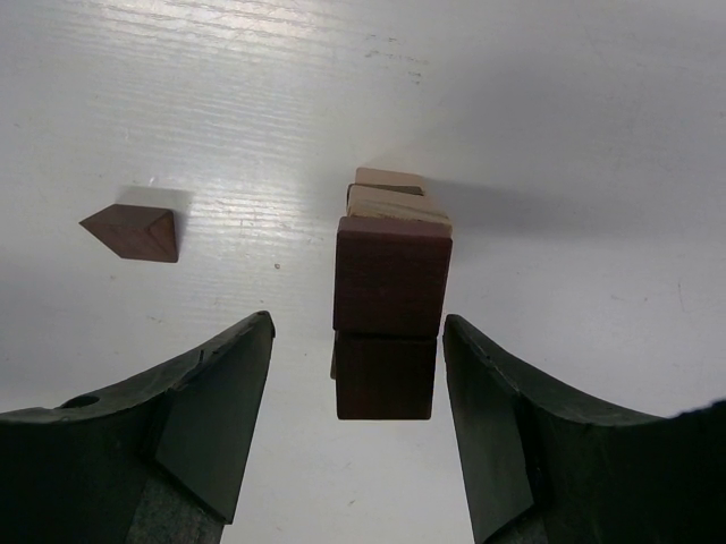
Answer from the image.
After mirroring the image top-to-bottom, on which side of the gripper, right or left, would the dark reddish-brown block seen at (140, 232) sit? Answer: left
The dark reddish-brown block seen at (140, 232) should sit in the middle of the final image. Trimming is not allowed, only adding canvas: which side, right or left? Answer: left
